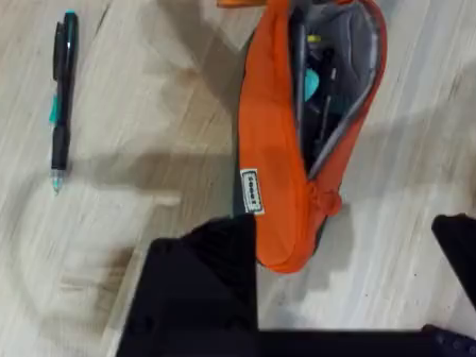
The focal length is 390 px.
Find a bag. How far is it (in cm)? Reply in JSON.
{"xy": [319, 41], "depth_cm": 35.2}
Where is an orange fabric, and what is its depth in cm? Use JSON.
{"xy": [300, 201], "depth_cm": 26.6}
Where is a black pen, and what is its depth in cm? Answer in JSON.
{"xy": [66, 28], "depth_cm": 31.1}
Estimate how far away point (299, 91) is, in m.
0.317
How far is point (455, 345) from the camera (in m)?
0.381
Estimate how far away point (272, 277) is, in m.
0.354
